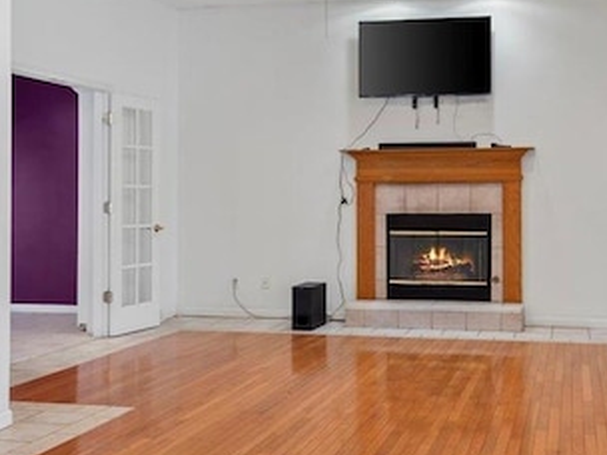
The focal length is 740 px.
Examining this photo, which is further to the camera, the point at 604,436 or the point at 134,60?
the point at 134,60

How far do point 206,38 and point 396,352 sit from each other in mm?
3932

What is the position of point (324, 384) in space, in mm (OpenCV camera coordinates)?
(148, 1017, 4866)

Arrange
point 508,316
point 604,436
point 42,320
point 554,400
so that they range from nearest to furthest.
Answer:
point 604,436 < point 554,400 < point 508,316 < point 42,320

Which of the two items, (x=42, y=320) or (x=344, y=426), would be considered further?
(x=42, y=320)

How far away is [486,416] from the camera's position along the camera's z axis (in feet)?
13.2

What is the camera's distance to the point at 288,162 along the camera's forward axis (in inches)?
296

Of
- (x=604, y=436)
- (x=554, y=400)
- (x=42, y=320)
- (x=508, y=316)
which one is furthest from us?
(x=42, y=320)

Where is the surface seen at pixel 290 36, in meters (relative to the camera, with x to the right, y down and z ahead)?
(-0.12, -1.93, 7.50)

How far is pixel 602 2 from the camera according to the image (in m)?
6.44

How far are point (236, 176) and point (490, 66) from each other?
277cm

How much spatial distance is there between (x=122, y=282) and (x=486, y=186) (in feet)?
11.3

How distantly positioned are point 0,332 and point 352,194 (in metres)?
3.85

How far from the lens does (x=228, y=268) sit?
25.4 ft

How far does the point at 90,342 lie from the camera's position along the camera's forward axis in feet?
21.9

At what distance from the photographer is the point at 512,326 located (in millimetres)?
6407

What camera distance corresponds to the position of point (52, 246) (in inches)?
325

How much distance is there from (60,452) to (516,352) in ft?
11.0

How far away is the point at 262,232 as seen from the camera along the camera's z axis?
762cm

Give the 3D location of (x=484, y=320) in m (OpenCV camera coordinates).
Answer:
(1.62, 0.83, 6.48)

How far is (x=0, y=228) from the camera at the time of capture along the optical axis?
4.17 m

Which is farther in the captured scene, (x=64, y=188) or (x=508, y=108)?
(x=64, y=188)

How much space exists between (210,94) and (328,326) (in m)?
2.69
